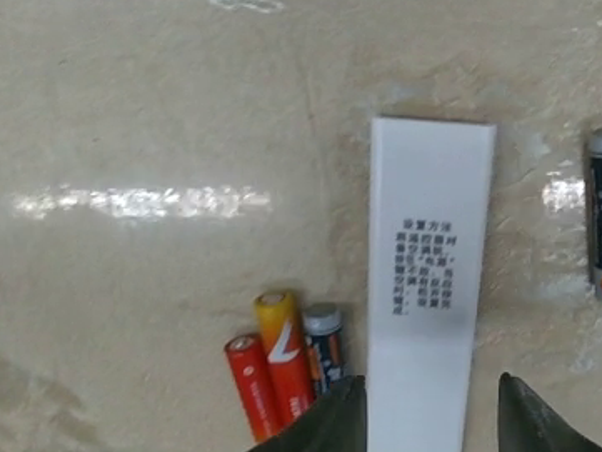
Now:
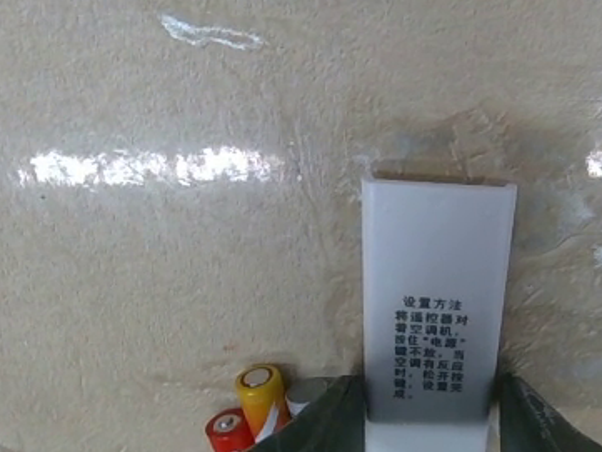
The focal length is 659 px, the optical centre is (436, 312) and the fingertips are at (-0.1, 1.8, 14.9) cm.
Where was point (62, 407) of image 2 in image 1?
[96, 336]
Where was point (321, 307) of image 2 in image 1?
[325, 237]
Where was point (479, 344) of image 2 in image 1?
[465, 266]
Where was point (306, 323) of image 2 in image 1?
[313, 252]
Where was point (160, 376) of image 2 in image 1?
[185, 303]
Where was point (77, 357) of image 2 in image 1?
[112, 288]
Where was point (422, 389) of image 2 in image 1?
[417, 306]
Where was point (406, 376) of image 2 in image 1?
[403, 293]
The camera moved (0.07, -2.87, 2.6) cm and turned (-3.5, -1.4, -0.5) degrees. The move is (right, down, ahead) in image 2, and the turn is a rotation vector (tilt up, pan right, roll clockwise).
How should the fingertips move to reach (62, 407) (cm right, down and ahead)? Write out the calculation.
Match in image 1: (96, 336)
Lens distortion: small
With the camera's turn undone = (96, 336) rotated by (3.5, 1.4, 0.5) degrees = (116, 293)
Disparity in y = 293 - 407 = -114 px
Pixels from centre = 293 - 312 = -19 px
Depth = (focal length * move down - pixels from centre * move ahead) / disparity = (659 * (-2.87) - (-19) * 2.6) / (-114) = (-1891.33 - (-49.4)) / (-114) = -1841.93 / (-114) = 16.2 cm
Right of the camera ~ -9.4 cm
Down from the camera ~ 2.4 cm
From the fingertips = (right, down, depth) - fingertips = (-9.4, 2.4, 16.2) - (-0.1, 1.8, 14.9) = (-9.3, 0.6, 1.3) cm
If I closed now, would that point be between the fingertips? no
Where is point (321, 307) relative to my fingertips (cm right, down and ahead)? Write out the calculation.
Match in image 1: (325, 237)
Lens distortion: small
With the camera's turn undone = (325, 237) rotated by (3.5, 1.4, 0.5) degrees = (341, 195)
Disparity in y = 195 - 307 = -112 px
Pixels from centre = 195 - 312 = -117 px
Depth = (focal length * move down - pixels from centre * move ahead) / disparity = (659 * (-2.87) - (-117) * 2.6) / (-112) = (-1891.33 - (-304.2)) / (-112) = -1587.13 / (-112) = 14.2 cm
Right of the camera = (x - centre x) * depth / focal length = (321 - 436) * 14.2 / 659 = -2.5 cm
Down from the camera = (y - centre y) * depth / focal length = (307 - 312) * 14.2 / 659 = -0.1 cm
From the fingertips = (right, down, depth) - fingertips = (-2.5, -0.1, 14.2) - (-0.1, 1.8, 14.9) = (-2.4, -1.9, -0.7) cm
If I closed now, would that point be between the fingertips? maybe
